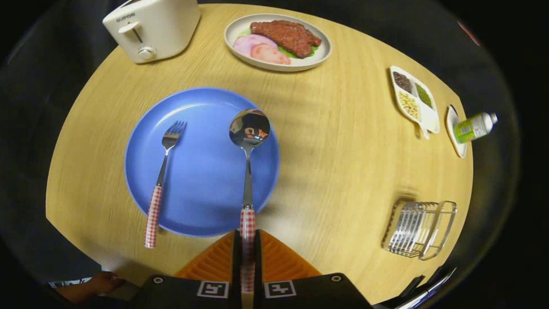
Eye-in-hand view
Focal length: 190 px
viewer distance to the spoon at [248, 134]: 19 centimeters
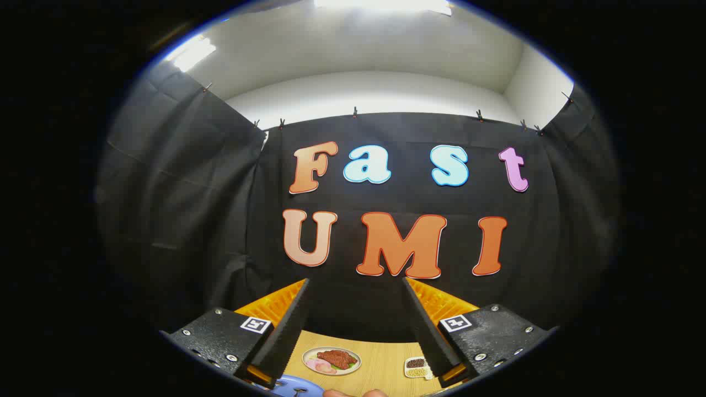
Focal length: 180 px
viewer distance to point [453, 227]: 66 centimeters
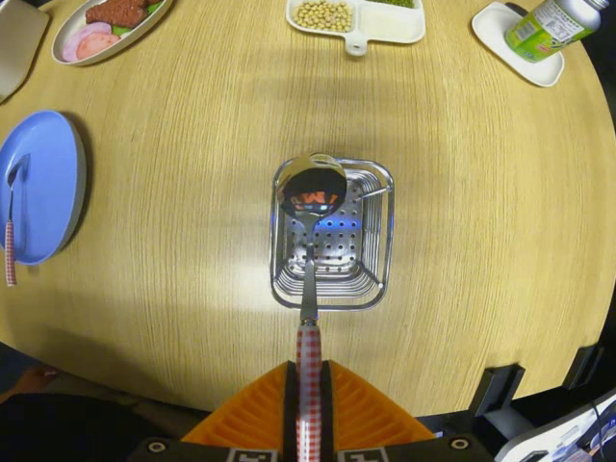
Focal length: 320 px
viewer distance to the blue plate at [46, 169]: 29 centimeters
